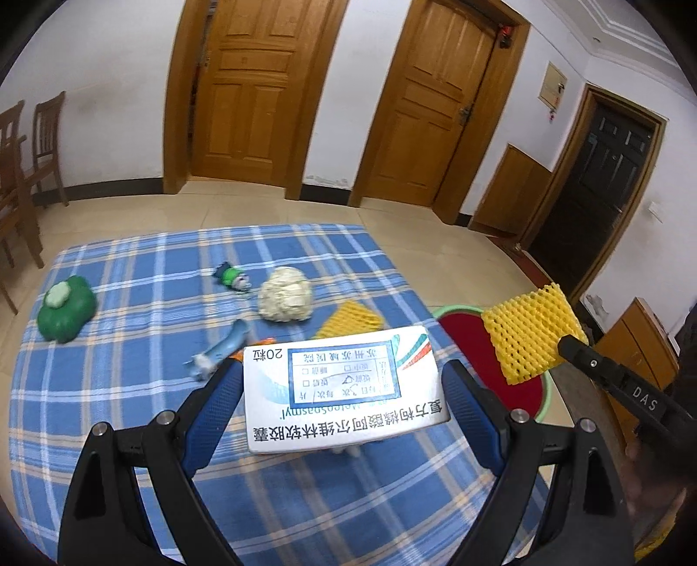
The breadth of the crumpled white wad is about 58mm.
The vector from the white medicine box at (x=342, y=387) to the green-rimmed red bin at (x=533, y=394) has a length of 400mm.
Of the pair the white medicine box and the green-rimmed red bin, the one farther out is the green-rimmed red bin.
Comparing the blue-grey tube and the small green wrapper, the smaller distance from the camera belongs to the blue-grey tube.
